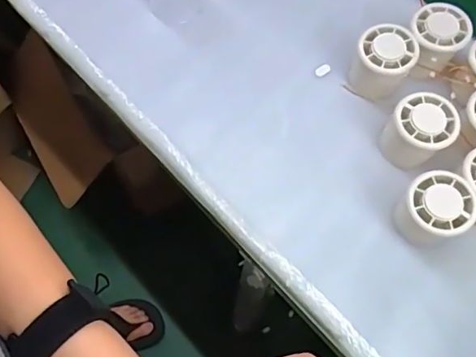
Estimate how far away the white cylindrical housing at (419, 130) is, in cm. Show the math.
Edge pixels: (380, 151), (453, 104)
Physical size ≈ 8.2 cm
Apparent size = √((453 - 380)² + (151 - 104)²) = 87 px
Focal length ≈ 510 px
Distance = focal length × physical size / apparent size = 510 × 8.2 / 87 = 48.1 cm
